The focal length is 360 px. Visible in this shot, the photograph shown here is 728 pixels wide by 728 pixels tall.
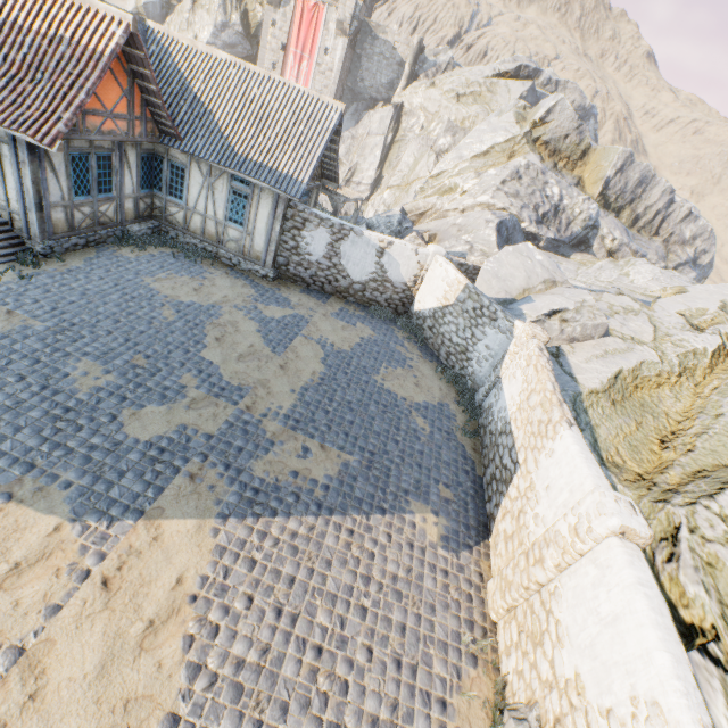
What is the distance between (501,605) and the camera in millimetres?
6504

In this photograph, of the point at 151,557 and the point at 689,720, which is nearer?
the point at 689,720

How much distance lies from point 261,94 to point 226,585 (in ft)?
48.8

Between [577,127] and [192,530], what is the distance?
117 ft

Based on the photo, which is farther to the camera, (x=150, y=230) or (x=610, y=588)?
(x=150, y=230)

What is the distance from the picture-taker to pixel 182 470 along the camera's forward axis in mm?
6902

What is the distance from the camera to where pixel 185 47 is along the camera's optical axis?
12961 millimetres

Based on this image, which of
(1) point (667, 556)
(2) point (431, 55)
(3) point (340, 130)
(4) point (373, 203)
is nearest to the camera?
(1) point (667, 556)

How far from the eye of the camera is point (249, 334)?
11.1 meters

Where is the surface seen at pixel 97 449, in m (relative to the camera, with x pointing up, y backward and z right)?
(-1.57, -6.66, -4.88)

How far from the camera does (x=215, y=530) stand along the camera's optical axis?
6238 millimetres

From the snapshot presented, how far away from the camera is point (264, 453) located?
7855 millimetres

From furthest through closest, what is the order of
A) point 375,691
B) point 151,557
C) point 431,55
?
1. point 431,55
2. point 151,557
3. point 375,691

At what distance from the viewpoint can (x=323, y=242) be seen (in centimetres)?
1420

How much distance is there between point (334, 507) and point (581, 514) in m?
4.36

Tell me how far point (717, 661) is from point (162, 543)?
796 centimetres

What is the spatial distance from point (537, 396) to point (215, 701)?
804cm

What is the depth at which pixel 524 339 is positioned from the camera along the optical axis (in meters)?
10.6

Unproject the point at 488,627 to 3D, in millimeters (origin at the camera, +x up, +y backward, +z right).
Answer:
(-4716, -6520, 2231)

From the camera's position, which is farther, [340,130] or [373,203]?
[373,203]

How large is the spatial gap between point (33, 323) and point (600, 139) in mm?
71434

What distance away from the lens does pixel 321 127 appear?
12.8 metres

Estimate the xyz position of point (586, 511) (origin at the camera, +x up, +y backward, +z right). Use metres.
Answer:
(-2.21, -5.45, 3.33)
